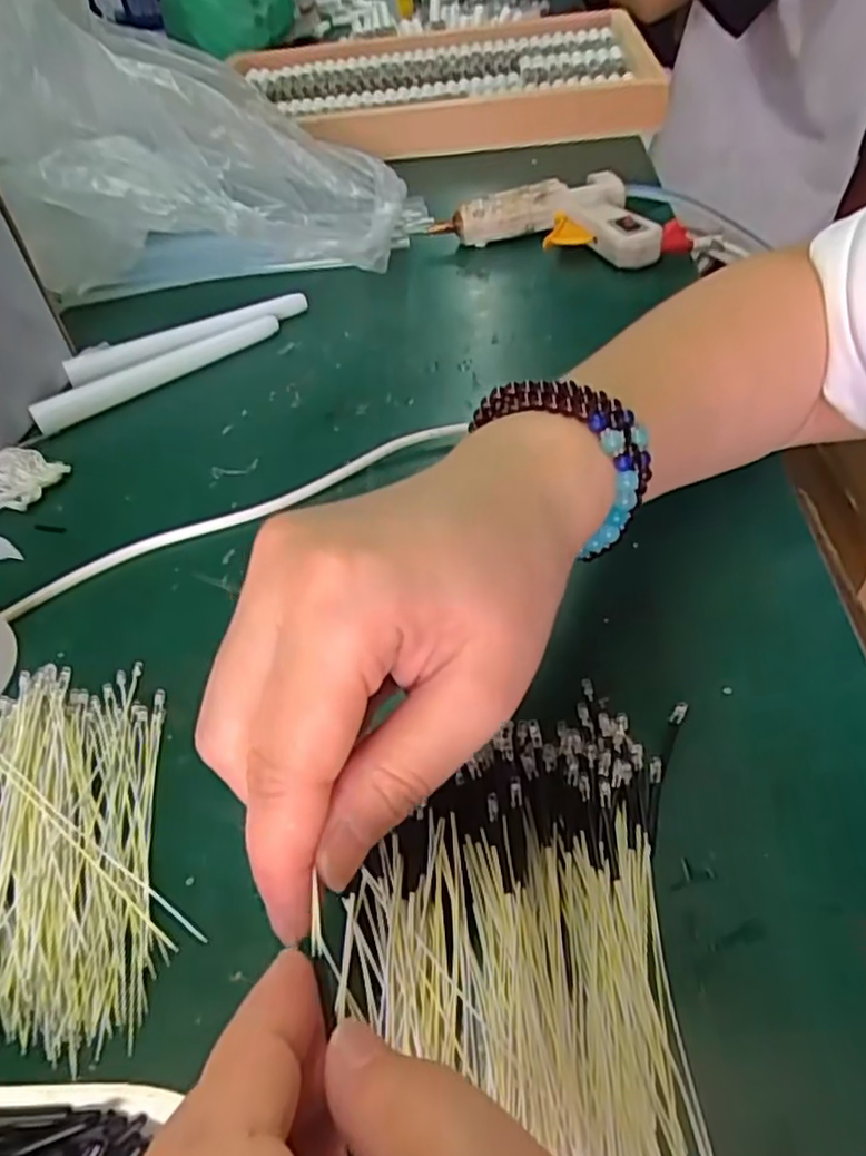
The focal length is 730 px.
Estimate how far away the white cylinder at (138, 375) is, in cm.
43.5
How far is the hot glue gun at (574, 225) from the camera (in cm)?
50.9
